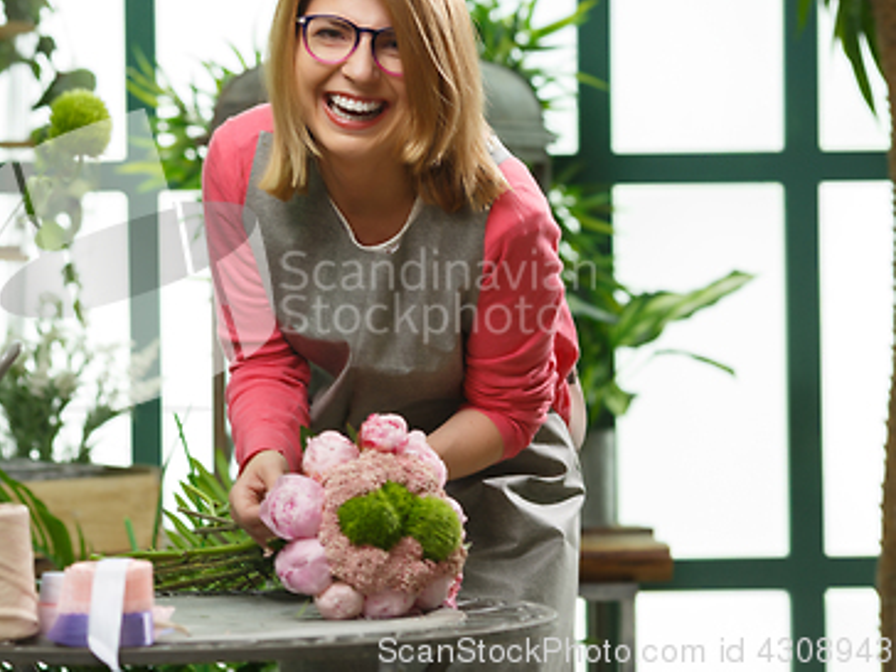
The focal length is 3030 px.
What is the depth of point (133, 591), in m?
2.852
